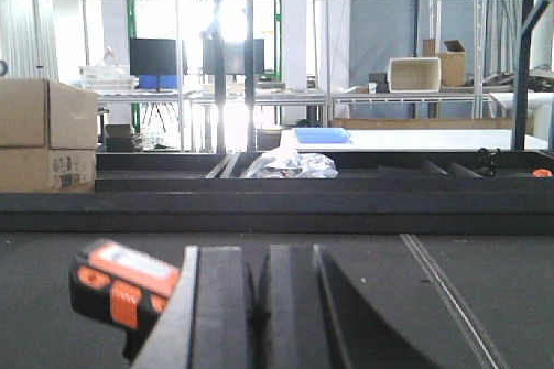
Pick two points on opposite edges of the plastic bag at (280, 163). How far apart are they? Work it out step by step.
Physical size ≈ 27.7 cm
Opposite edges: (251, 163), (334, 163)
Size in the image = 334 - 251 = 83 px
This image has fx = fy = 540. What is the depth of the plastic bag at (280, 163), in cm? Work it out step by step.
Depth = focal length * physical size / size in the image = 540 * 27.7 / 83 = 180.2 cm
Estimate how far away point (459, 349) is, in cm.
61.3
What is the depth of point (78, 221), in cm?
104.0
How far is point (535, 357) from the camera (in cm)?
59.6
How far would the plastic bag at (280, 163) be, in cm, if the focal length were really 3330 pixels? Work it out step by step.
Depth = focal length * physical size / size in the image = 3330 * 27.7 / 83 = 1111.3 cm
